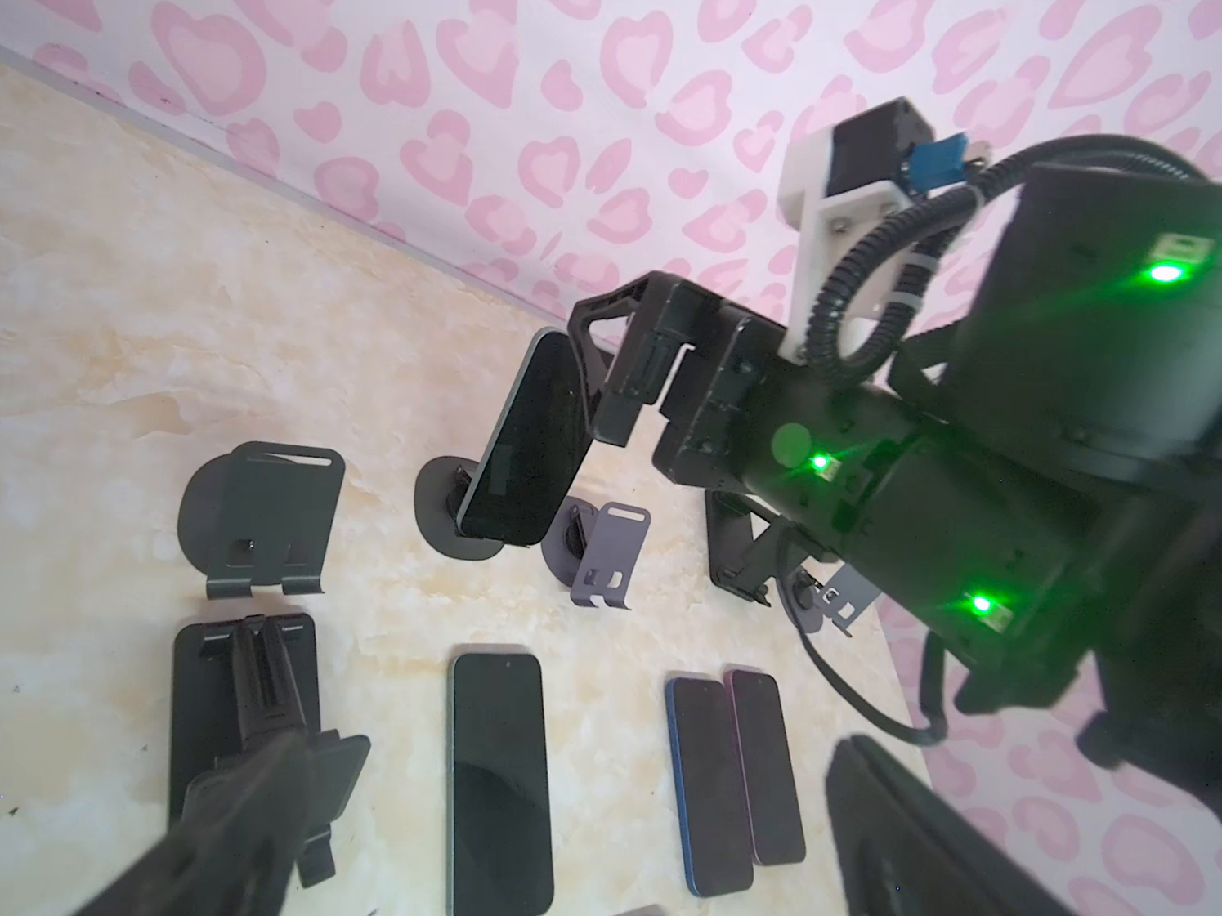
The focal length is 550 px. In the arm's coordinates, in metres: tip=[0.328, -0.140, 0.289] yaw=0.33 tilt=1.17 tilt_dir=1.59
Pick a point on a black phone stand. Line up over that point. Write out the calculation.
Black phone stand: pixel (592, 543)
Where the gripper would land: (241, 836)
Error right in the picture ~ 0.191 m
Error up in the picture ~ 0.185 m
Picture right, in the arm's axes = (cos(yaw), sin(yaw)) = (cos(0.33), sin(0.33)) = (0.946, 0.324)
Picture up, in the arm's axes = (-sin(yaw), cos(yaw)) = (-0.324, 0.946)
Move = error right * picture right + error up * picture up = 0.191 * (0.946, 0.324) + 0.185 * (-0.324, 0.946) = (0.121, 0.237) m
Target = tip + move = (0.328, -0.140) + (0.121, 0.237) = (0.449, 0.097) m
Length of the move = sqrt(0.121**2 + 0.237**2) = 0.266 m
Already lined up (within 0.02 m)? 0.266 >= 0.02, so no
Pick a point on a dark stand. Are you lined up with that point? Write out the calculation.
Dark stand: pixel (254, 523)
Where the gripper would land: (241, 836)
Error right in the picture ~ -0.043 m (measured parallel to the ground, though from here the point appears right of the landing spot)
Error up in the picture ~ 0.131 m
Picture right, in the arm's axes = (cos(yaw), sin(yaw)) = (cos(0.33), sin(0.33)) = (0.946, 0.324)
Picture up, in the arm's axes = (-sin(yaw), cos(yaw)) = (-0.324, 0.946)
Move = error right * picture right + error up * picture up = -0.043 * (0.946, 0.324) + 0.131 * (-0.324, 0.946) = (-0.083, 0.110) m
Target = tip + move = (0.328, -0.140) + (-0.083, 0.110) = (0.245, -0.030) m
Length of the move = sqrt((-0.083)**2 + 0.110**2) = 0.138 m
Lined up (within 0.02 m)? 0.138 >= 0.02, so no
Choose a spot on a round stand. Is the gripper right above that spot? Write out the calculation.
Round stand: pixel (434, 482)
Where the gripper would land: (241, 836)
Error right in the picture ~ 0.071 m
Error up in the picture ~ 0.220 m
Picture right, in the arm's axes = (cos(yaw), sin(yaw)) = (cos(0.33), sin(0.33)) = (0.946, 0.324)
Picture up, in the arm's axes = (-sin(yaw), cos(yaw)) = (-0.324, 0.946)
Move = error right * picture right + error up * picture up = 0.071 * (0.946, 0.324) + 0.220 * (-0.324, 0.946) = (-0.004, 0.231) m
Target = tip + move = (0.328, -0.140) + (-0.004, 0.231) = (0.324, 0.091) m
Length of the move = sqrt((-0.004)**2 + 0.231**2) = 0.231 m
Lined up (within 0.02 m)? 0.231 >= 0.02, so no
